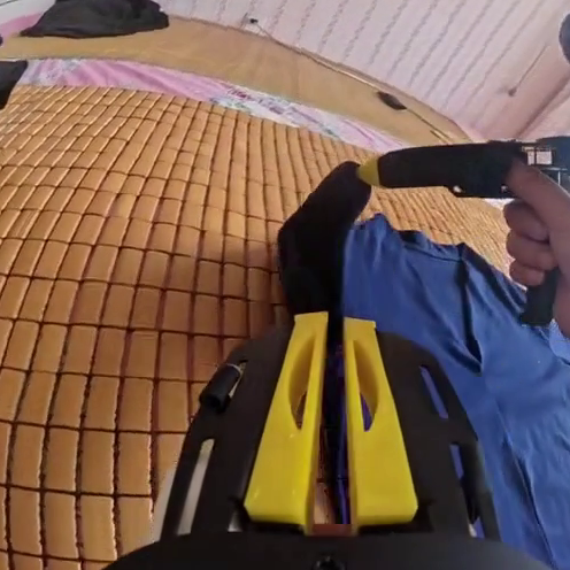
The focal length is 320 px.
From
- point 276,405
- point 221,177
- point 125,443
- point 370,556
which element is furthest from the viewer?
point 221,177

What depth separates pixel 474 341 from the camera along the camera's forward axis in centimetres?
39.7

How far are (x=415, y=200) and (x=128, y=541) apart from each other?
691 mm

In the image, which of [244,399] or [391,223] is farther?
[391,223]

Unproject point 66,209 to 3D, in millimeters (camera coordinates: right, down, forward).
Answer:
(-248, -87, 321)

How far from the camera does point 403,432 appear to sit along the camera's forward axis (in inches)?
2.77

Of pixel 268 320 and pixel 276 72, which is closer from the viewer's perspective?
pixel 268 320

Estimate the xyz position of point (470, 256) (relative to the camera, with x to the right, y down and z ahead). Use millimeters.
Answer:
(336, -57, 528)

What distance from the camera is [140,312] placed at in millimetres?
279

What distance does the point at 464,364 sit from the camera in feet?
1.204

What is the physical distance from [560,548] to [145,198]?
65.7 centimetres

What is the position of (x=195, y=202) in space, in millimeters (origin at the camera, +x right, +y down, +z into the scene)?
(-112, -102, 396)

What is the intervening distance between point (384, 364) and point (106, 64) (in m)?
0.909

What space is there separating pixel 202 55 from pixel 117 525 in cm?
109.7

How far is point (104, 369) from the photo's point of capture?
23.5cm

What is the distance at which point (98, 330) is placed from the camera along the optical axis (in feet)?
0.835

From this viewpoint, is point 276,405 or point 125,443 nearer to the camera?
point 276,405

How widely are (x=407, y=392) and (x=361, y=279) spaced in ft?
1.065

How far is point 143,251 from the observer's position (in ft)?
1.064

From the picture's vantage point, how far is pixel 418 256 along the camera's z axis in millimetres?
483

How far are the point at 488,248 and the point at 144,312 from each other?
26.82 inches

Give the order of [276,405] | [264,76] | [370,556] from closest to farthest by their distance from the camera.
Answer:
[370,556] < [276,405] < [264,76]

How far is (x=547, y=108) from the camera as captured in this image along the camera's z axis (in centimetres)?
149.6
